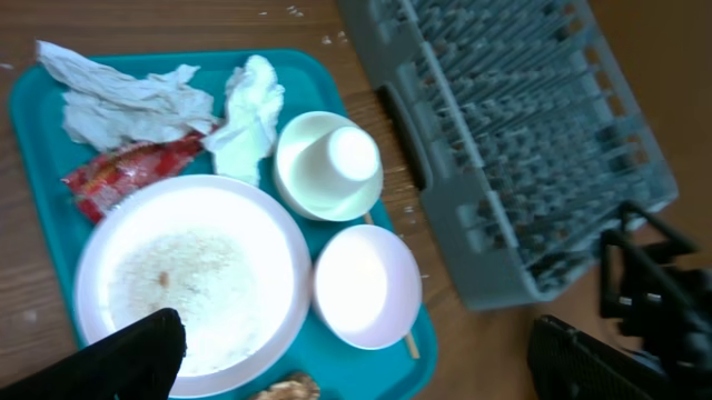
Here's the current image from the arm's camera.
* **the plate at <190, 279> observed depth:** 311 millimeters
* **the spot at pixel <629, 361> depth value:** 67 millimeters
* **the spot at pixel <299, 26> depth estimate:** 469 millimeters
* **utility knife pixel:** can't see any utility knife
